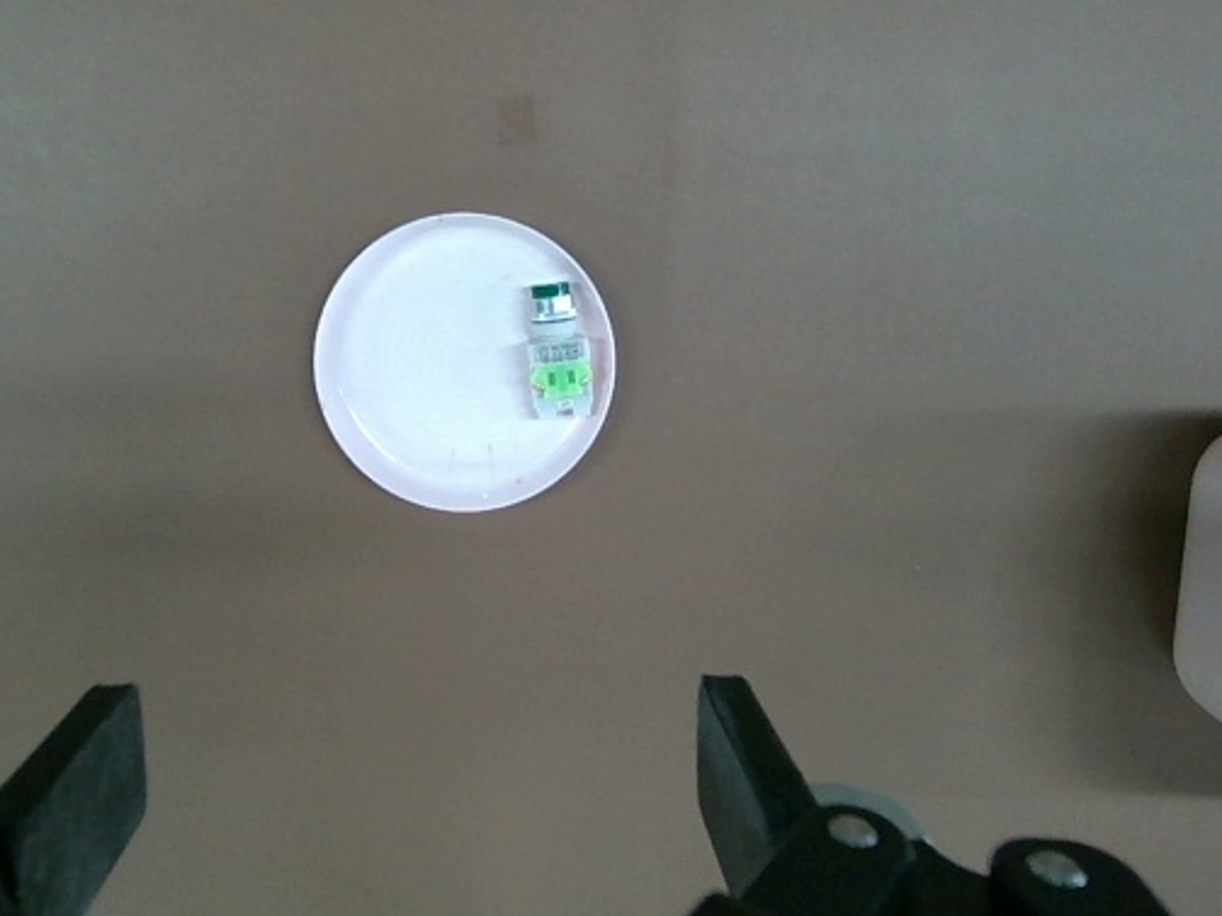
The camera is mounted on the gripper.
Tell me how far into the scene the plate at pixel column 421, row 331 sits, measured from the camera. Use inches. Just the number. 23.2
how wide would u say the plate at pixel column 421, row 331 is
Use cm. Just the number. 18.4
